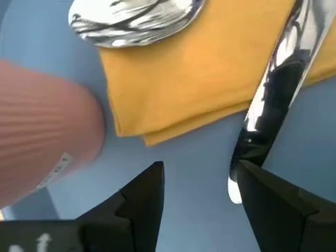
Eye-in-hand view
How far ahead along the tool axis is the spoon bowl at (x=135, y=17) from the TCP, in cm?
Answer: 1.1 cm.
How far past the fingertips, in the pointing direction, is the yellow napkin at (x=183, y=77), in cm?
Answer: 0.7 cm.
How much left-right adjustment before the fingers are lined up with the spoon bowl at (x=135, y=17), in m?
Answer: 0.029 m left.
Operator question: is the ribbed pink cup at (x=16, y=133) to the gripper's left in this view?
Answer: Yes.
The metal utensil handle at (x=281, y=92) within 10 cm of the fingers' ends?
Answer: Yes.
